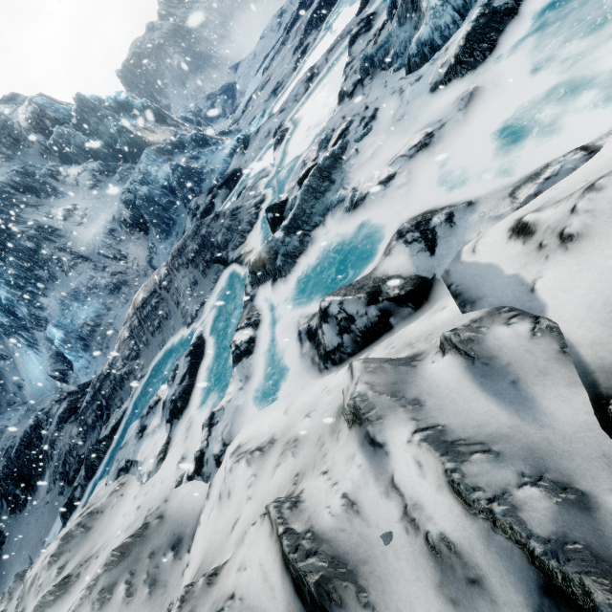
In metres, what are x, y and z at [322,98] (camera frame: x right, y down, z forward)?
(0.71, -8.84, 13.07)

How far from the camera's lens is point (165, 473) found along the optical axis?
648 cm

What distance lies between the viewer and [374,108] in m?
7.50

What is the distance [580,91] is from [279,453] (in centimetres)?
586

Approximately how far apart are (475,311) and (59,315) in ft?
89.0

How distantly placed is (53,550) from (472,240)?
10914 millimetres

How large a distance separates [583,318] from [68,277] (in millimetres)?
32329

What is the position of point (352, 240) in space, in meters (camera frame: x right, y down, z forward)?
(0.92, -1.30, 6.05)

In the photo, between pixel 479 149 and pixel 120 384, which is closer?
pixel 479 149

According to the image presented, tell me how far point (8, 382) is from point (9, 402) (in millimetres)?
2426

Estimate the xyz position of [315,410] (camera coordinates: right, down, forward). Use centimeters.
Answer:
(12, 134, 392)

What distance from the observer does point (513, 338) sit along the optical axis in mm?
2273

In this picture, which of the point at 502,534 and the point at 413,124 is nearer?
the point at 502,534

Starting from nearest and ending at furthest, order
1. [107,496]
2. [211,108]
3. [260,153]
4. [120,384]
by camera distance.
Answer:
[107,496], [120,384], [260,153], [211,108]

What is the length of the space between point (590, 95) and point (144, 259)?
26.5 metres

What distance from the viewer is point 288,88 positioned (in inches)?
802

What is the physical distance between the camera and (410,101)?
20.7 ft

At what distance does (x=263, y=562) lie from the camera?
8.23 ft

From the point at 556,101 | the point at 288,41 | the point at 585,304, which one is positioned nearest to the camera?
the point at 585,304

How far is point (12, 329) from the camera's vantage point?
2873 centimetres

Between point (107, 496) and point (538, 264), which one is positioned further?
point (107, 496)

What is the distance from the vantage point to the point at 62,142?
34.2 m

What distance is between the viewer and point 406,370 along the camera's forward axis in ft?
8.58
